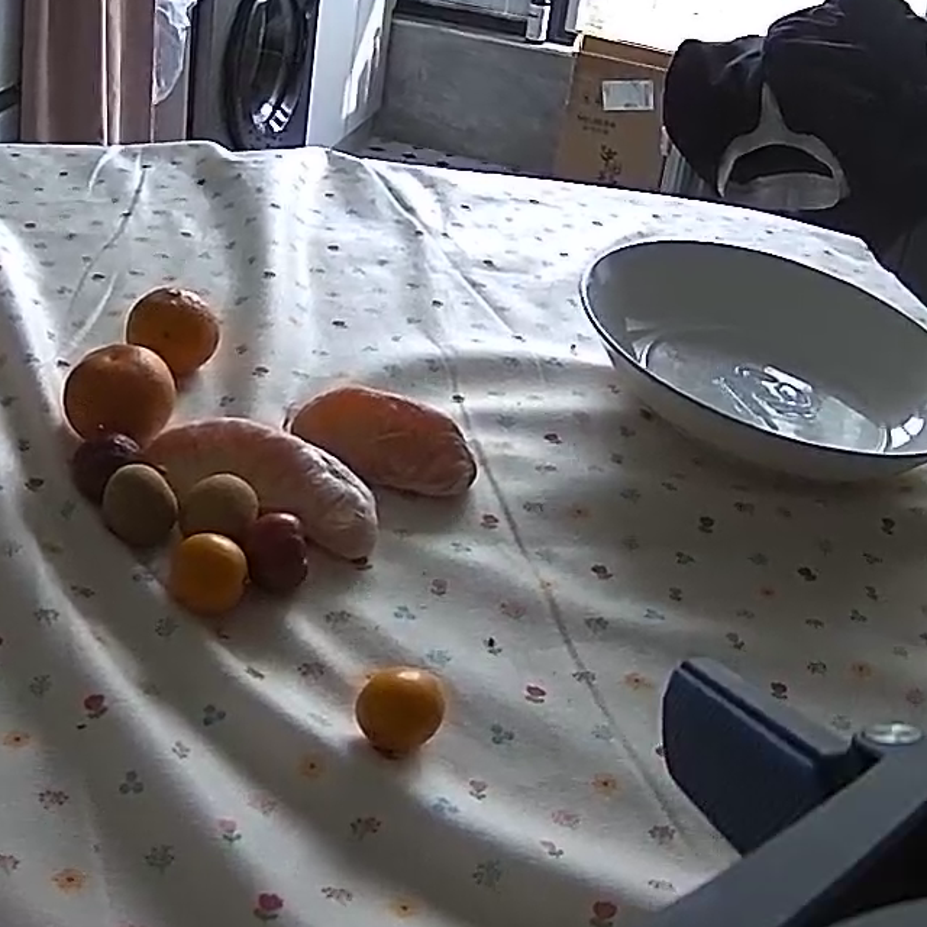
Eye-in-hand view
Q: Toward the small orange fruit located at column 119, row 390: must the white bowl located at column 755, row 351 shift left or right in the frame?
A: Left
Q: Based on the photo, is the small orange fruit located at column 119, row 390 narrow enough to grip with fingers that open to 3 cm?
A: No
